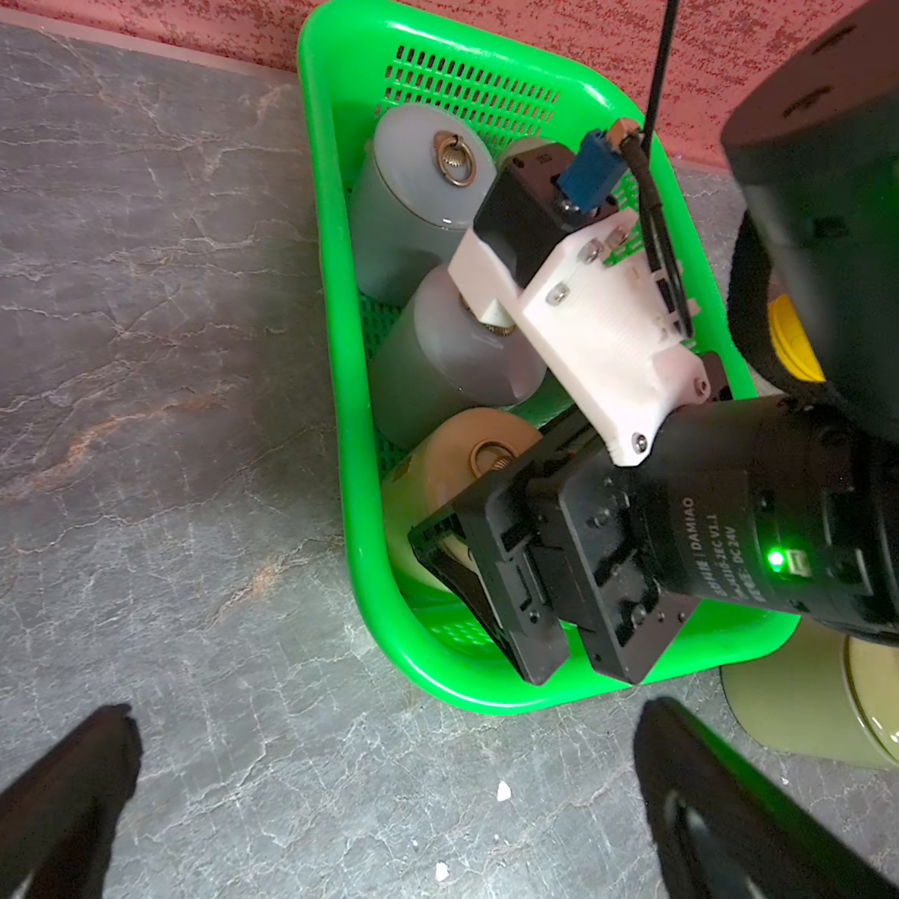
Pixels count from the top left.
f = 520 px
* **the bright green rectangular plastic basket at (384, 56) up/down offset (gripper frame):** up 5.5 in
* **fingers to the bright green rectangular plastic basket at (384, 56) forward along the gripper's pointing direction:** 13.3 in
